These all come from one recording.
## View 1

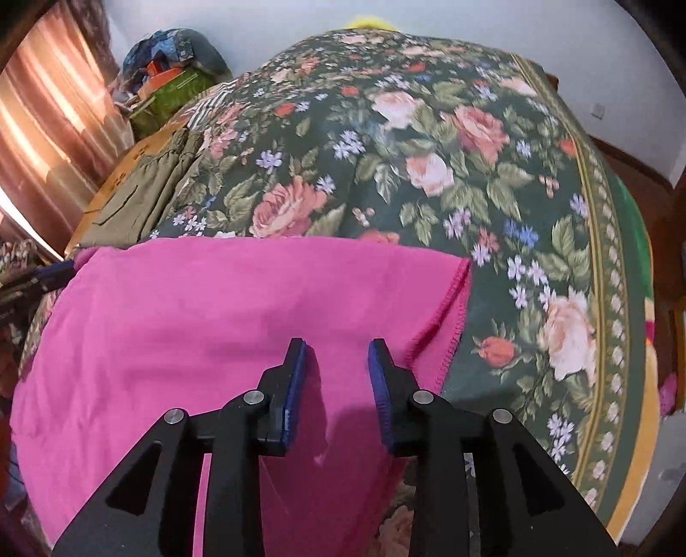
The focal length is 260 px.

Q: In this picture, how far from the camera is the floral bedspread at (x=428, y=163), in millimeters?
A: 165 mm
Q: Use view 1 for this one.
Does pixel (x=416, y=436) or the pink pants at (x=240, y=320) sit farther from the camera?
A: the pink pants at (x=240, y=320)
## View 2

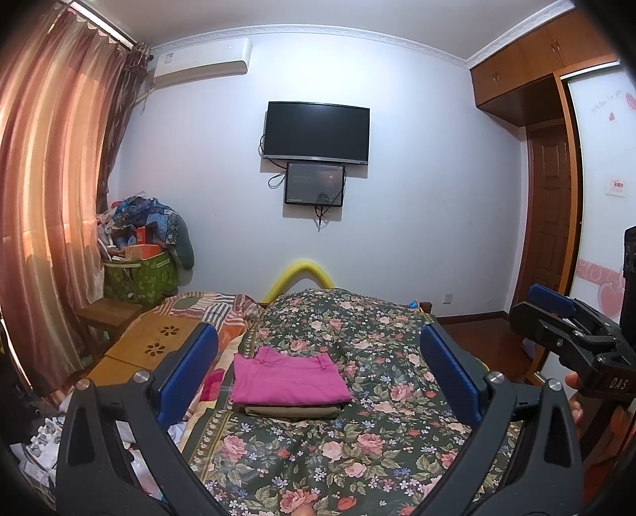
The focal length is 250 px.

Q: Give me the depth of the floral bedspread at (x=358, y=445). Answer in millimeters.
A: 330 mm
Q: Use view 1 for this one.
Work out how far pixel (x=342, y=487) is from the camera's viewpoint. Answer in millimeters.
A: 85 mm
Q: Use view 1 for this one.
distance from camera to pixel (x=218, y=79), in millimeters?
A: 1185 mm
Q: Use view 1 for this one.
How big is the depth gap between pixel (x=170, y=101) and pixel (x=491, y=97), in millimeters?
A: 824 mm
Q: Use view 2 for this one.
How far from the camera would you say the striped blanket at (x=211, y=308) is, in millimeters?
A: 1065 mm
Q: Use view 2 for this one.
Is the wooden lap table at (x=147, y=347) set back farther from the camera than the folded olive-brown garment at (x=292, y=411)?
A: yes
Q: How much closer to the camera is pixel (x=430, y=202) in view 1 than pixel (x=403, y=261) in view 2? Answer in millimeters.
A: 1686 mm
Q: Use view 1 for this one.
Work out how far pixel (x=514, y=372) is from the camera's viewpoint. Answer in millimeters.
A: 105 mm
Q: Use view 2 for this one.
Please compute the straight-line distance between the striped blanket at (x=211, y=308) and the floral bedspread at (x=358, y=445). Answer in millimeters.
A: 941 mm
